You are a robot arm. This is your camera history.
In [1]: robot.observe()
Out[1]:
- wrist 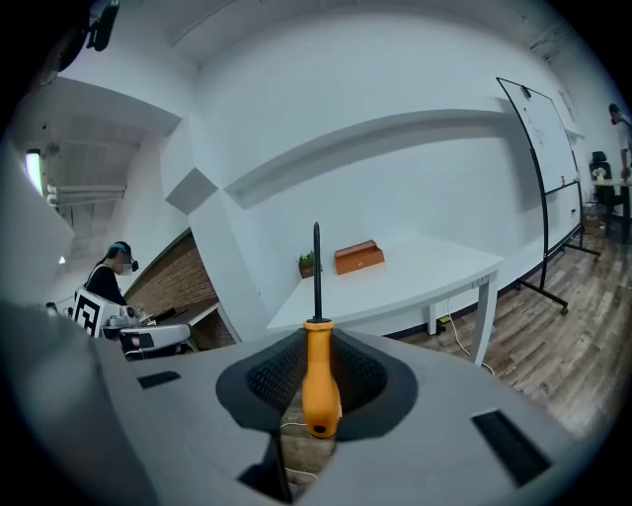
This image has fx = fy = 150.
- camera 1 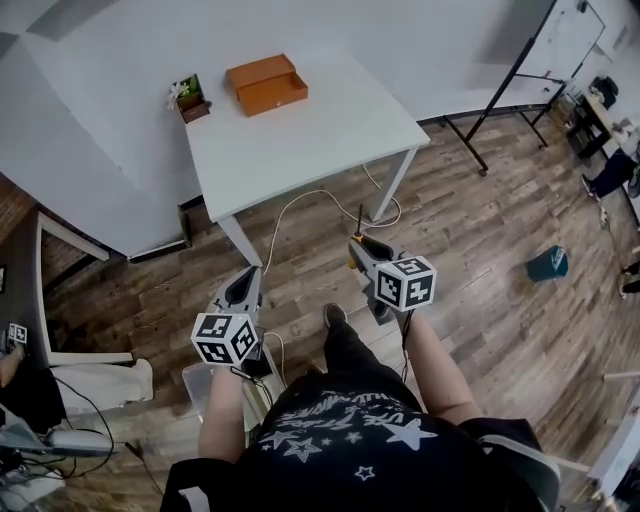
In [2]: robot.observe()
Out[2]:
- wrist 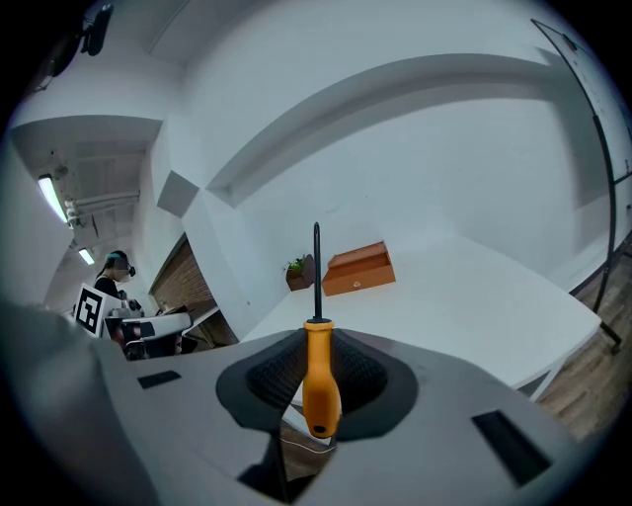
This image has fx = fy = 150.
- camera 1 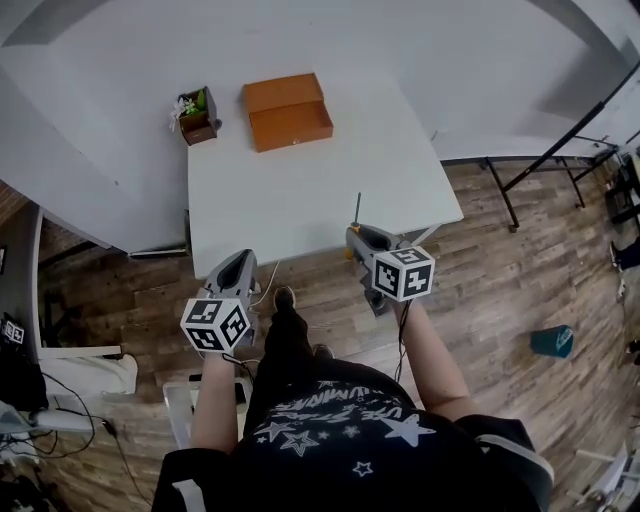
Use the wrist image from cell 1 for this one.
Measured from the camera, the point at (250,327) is 104.5 cm away.
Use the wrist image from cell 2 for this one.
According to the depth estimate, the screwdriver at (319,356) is 10.1 cm from the camera.
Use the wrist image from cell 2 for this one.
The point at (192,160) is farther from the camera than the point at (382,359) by 63.7 cm.
